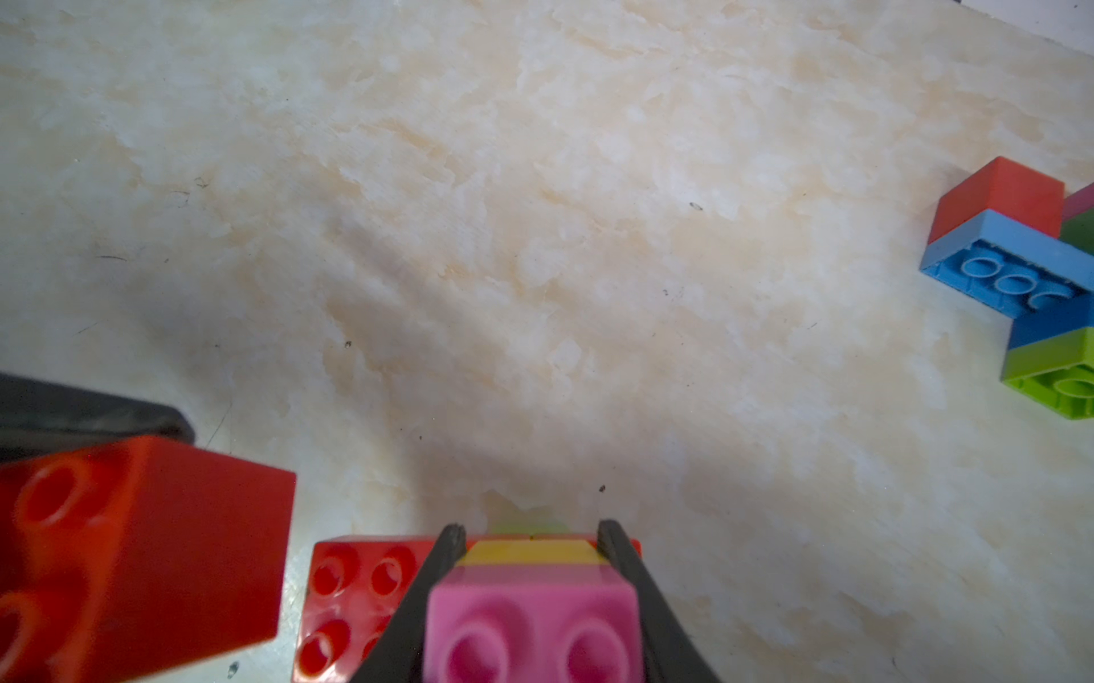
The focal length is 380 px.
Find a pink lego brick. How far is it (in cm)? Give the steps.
Location: (518, 622)
Endpoints: (427, 623), (639, 623)
Span in pixels = 639 − 427 = 212 px
True span ≈ 3.1 cm
Depth = focal length × true span / span in pixels = 380 × 3.1 / 212 = 5.6 cm
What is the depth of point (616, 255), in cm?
21.6
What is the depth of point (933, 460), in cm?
17.7
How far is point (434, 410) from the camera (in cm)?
18.4
